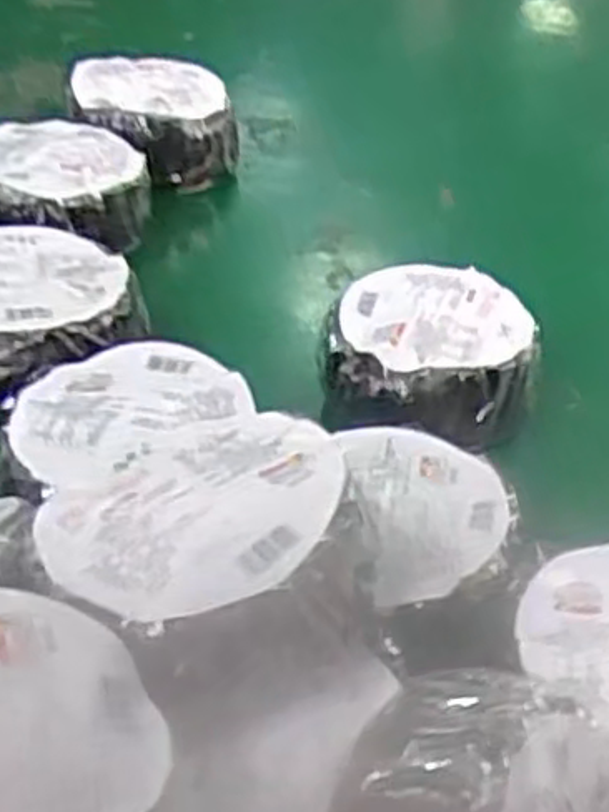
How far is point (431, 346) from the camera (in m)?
0.890
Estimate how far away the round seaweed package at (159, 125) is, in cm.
121.3
